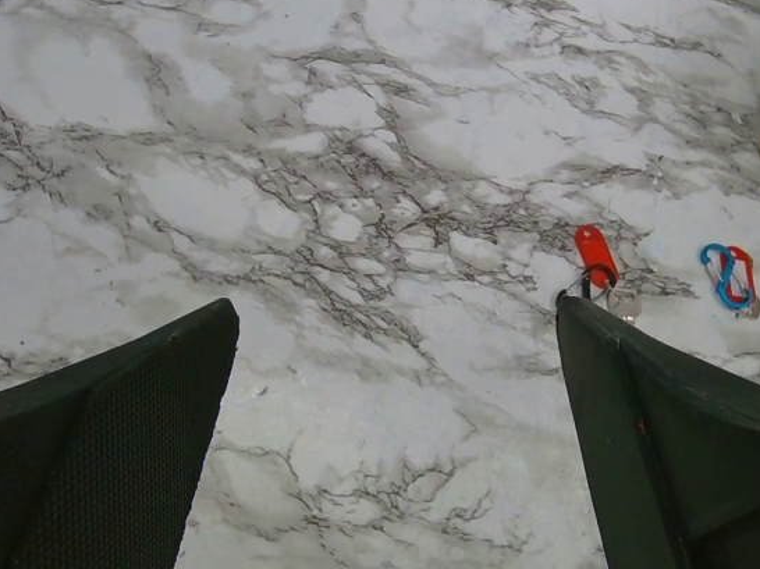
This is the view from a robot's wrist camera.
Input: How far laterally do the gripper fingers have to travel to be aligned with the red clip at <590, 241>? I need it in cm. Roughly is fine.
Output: right by 13 cm
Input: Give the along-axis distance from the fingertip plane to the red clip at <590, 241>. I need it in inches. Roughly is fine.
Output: approximately 7 in
